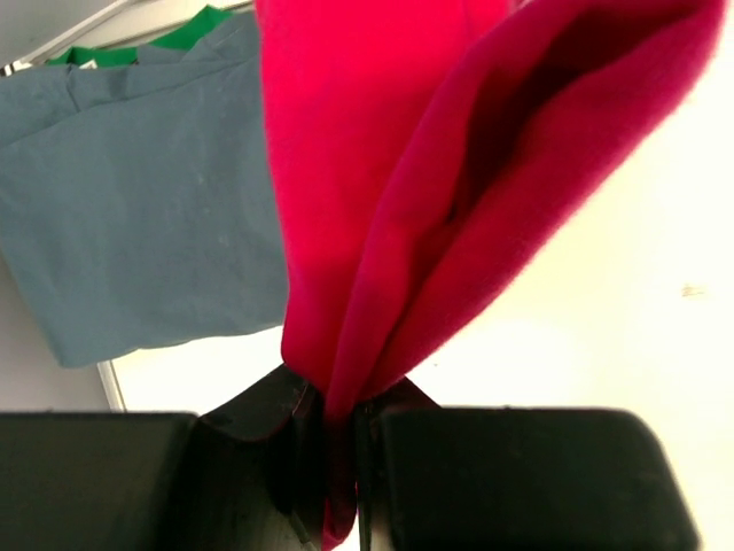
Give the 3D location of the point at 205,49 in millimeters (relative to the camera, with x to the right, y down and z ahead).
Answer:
(-103, -154, 294)

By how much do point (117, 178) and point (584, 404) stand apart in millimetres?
389

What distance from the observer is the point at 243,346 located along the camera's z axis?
384mm

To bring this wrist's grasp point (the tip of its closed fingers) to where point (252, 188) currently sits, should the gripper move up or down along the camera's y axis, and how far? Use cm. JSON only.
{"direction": "up", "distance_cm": 7.7}

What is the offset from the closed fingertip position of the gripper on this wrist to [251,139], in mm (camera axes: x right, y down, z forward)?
(-64, -107, 132)

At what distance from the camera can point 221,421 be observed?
72 millimetres

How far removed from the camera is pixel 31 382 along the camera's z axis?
0.40 meters

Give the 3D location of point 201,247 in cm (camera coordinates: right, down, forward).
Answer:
(-11.0, -2.4, 30.7)

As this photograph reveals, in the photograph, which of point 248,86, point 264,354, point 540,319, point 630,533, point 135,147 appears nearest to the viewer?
point 630,533

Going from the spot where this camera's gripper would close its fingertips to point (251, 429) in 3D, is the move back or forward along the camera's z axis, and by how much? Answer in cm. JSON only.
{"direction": "back", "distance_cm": 8.2}

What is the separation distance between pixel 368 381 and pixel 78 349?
1.186 feet

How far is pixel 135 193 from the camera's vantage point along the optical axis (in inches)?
12.47

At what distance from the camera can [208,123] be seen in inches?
11.46

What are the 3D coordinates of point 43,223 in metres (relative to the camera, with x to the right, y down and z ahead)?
(-0.251, -0.047, 0.348)

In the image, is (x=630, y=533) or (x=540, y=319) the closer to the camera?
(x=630, y=533)

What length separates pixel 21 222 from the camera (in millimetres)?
354

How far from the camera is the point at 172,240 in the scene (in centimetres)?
31.3

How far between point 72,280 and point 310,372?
32.0 centimetres

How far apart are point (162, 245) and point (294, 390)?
0.26 meters

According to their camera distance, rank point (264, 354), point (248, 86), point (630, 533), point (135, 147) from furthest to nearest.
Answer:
point (264, 354), point (135, 147), point (248, 86), point (630, 533)

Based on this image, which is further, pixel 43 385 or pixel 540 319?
pixel 43 385

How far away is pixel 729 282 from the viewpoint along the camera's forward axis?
314 millimetres

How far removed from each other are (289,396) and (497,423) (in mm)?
60

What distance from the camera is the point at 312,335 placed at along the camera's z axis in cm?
10.3

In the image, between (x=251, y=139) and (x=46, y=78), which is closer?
(x=251, y=139)

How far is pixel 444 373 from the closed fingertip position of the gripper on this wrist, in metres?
0.23

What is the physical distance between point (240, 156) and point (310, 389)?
0.744 ft
